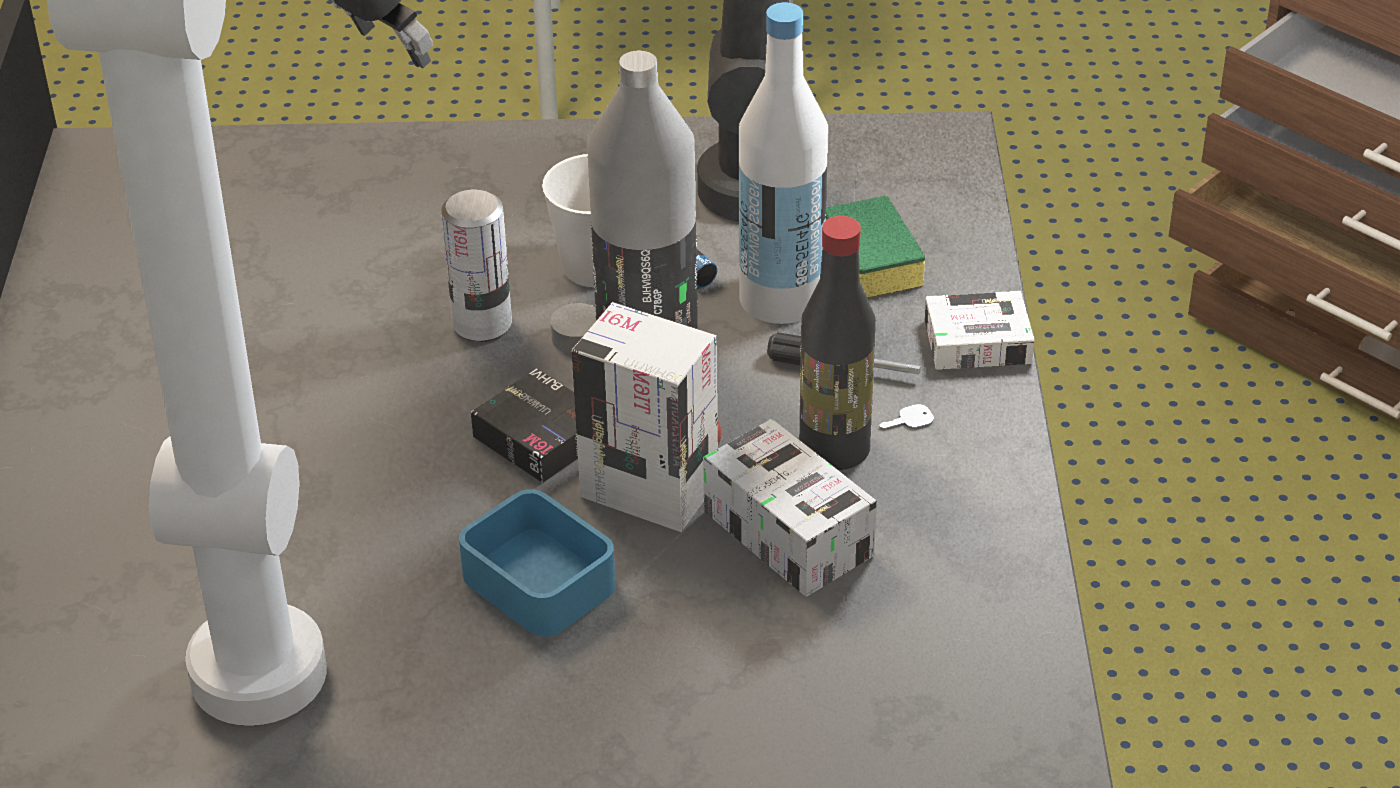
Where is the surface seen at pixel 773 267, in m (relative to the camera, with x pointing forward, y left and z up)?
(2.197, -0.064, 0.111)

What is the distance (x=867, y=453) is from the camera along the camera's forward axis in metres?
2.102

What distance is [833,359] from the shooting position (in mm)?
2013

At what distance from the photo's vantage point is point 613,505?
2.056 m

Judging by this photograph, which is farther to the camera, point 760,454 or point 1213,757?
point 1213,757

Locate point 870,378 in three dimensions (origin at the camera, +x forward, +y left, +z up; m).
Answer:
(2.047, -0.139, 0.013)

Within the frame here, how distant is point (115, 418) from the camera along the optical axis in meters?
2.152

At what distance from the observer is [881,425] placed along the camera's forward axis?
2129 mm

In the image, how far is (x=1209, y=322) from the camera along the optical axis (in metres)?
3.663

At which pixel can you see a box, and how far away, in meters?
(530,425), 2.094 meters

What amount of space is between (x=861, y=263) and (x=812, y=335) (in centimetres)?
25.4

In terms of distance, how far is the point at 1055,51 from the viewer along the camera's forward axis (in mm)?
4247

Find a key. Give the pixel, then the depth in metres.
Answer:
(911, 418), 2.135 metres

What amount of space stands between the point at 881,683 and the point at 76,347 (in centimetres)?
80.4

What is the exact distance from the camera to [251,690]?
1.865 m

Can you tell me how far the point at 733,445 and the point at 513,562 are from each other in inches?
7.88

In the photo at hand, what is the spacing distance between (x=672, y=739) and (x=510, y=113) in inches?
93.99

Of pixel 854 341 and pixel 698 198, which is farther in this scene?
pixel 698 198

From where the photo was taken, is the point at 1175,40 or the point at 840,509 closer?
the point at 840,509
